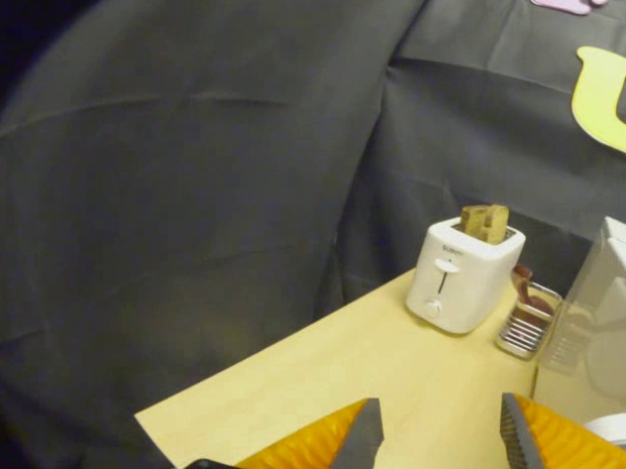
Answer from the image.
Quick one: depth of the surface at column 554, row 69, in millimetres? About 563 millimetres.
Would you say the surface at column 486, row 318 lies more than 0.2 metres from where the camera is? Yes.
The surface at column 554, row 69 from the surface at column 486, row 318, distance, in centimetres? About 74.6 centimetres.
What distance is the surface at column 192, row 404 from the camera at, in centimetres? About 29.8 centimetres.
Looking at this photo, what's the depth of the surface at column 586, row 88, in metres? About 0.525 metres.
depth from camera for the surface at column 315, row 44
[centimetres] About 64.3 centimetres.
